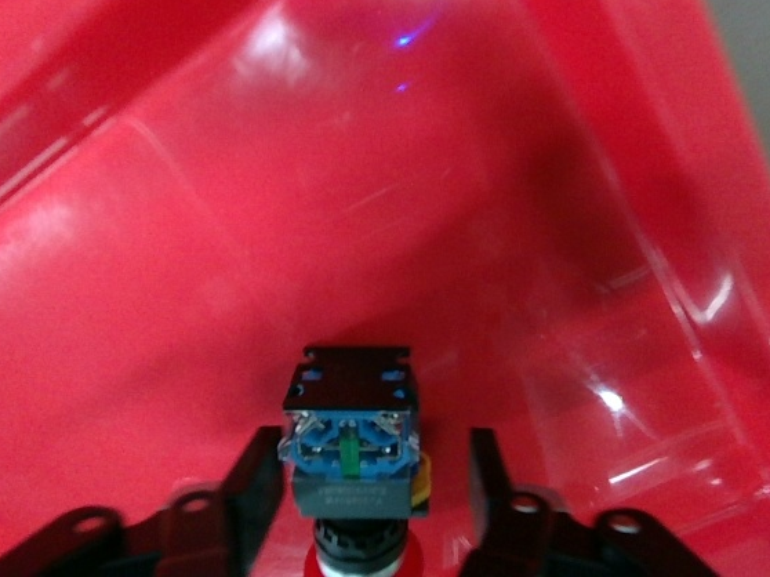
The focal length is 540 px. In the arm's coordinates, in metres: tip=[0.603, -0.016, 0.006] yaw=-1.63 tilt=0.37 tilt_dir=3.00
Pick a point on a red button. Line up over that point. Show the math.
Red button: at (351, 431)
Going straight down, the gripper lands at: (375, 454)
Offset right in the image: about -0.004 m
Offset up in the image: about 0.027 m
Image right, in the arm's axes = (cos(yaw), sin(yaw)) = (cos(-1.63), sin(-1.63)) = (-0.059, -0.998)
Image up, in the arm's axes = (-sin(yaw), cos(yaw)) = (0.998, -0.059)
Move = offset right * image right + offset up * image up = -0.004 * (-0.059, -0.998) + 0.027 * (0.998, -0.059) = (0.027, 0.002) m
Goal = tip + move = (0.603, -0.016) + (0.027, 0.002) = (0.630, -0.014) m
Distance to move = sqrt(0.027^2 + 0.002^2) = 0.027 m
Already lined up (within 0.02 m)? 0.027 >= 0.02, so no
